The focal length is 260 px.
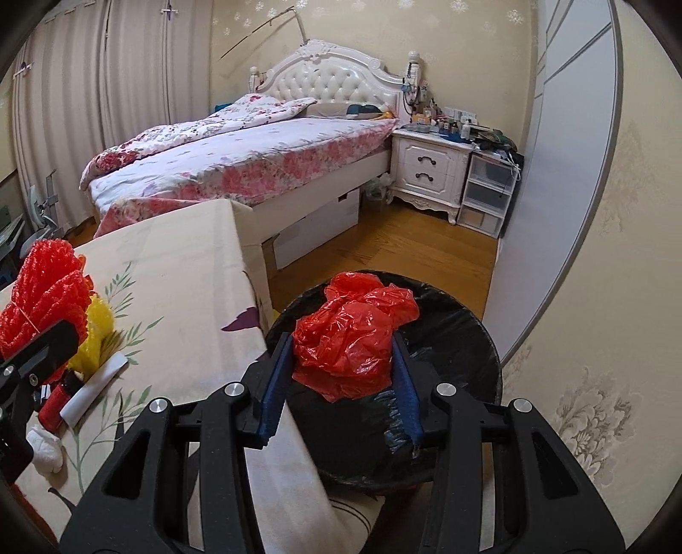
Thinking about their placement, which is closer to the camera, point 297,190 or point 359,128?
point 297,190

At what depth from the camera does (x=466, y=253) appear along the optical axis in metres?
1.44

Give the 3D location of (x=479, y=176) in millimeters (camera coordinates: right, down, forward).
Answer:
(888, -636, 1449)

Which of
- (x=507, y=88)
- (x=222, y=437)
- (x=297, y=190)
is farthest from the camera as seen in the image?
(x=507, y=88)

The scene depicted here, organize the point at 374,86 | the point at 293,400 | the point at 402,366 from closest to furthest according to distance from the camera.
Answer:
1. the point at 402,366
2. the point at 293,400
3. the point at 374,86

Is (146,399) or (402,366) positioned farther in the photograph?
(146,399)

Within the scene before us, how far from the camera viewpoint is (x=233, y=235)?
0.32m

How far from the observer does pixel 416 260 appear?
136.7cm

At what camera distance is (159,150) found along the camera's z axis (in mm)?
1038

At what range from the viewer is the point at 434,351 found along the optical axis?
317mm

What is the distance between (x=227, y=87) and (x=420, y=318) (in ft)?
11.83

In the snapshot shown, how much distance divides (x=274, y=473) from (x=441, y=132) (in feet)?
6.34

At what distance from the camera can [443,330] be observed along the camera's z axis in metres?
0.32

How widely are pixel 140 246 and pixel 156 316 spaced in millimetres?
177

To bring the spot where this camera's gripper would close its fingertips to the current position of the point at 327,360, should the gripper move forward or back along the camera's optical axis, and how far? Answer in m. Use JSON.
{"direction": "back", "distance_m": 0.027}

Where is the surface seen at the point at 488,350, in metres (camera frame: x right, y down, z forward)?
(0.169, 0.087, 0.261)

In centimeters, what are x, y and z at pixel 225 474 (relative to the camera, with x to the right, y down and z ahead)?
(-2.7, 4.5, 4.3)

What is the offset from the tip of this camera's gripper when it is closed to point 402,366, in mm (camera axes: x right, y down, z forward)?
(21, -3, -38)

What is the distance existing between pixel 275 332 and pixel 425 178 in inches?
63.82

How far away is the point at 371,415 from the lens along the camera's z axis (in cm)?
30.9

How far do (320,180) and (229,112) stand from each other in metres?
1.59

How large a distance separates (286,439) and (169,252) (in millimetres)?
285

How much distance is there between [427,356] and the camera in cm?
32.0

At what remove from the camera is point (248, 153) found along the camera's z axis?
0.82m

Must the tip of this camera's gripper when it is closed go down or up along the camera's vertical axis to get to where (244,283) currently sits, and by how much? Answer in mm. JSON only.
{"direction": "up", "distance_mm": 28}

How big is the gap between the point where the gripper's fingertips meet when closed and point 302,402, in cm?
18.9

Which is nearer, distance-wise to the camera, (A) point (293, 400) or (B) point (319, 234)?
(A) point (293, 400)
